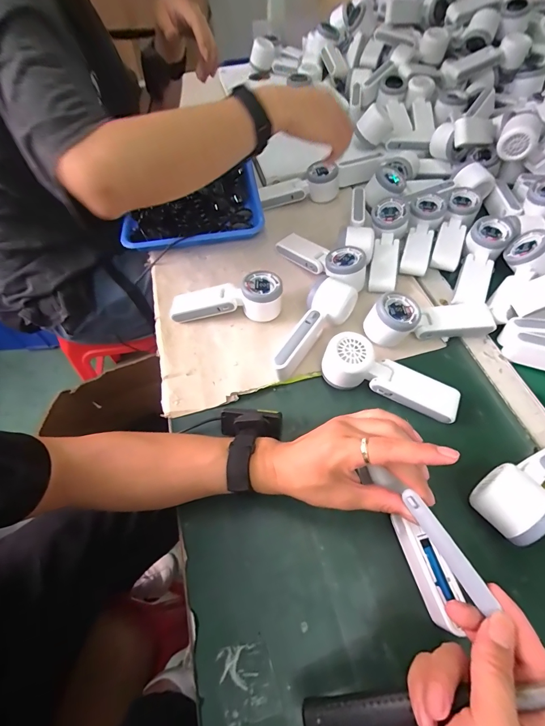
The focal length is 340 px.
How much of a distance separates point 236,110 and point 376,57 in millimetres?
679

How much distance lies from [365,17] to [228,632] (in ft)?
4.093

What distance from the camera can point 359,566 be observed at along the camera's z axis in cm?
32.9

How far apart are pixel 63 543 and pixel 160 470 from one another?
0.907 ft

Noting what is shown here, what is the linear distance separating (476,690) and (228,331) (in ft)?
1.403

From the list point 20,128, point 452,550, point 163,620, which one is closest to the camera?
point 452,550

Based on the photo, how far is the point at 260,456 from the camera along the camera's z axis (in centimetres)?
33.9

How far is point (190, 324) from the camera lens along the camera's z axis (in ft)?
1.708

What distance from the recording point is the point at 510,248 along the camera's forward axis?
1.706ft

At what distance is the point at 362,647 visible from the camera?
29.5 centimetres

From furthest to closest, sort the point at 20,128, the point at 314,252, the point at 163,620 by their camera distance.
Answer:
the point at 163,620
the point at 314,252
the point at 20,128

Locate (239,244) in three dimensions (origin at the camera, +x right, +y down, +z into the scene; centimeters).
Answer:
(-6.0, -21.7, 62.0)

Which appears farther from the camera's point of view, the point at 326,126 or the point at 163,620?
the point at 163,620

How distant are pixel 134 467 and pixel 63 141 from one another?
0.351 meters

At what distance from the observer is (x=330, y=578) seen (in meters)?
0.324

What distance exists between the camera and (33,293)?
0.676 metres

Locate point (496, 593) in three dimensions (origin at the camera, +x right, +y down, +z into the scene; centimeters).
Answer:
(15.5, 16.0, 23.4)

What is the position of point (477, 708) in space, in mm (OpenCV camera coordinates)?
(120, 201, 197)

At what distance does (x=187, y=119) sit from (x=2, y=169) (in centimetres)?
37.4

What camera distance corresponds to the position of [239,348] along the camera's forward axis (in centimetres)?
48.2

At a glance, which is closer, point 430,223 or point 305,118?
point 305,118

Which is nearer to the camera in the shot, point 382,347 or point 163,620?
point 382,347

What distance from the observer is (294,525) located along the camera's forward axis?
351 millimetres
